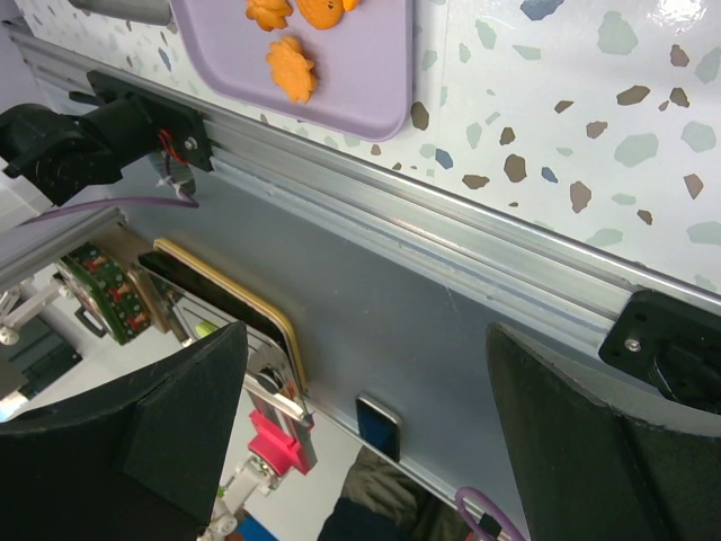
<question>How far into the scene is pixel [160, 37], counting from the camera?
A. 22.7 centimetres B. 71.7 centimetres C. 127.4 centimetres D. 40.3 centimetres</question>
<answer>D</answer>
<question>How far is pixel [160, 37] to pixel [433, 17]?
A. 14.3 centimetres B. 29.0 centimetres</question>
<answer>B</answer>
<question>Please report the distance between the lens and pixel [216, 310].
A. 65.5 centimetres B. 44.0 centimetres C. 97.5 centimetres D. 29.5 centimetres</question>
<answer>A</answer>
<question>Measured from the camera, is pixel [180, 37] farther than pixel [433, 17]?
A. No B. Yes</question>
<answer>B</answer>
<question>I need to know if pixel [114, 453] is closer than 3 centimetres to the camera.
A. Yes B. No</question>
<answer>B</answer>
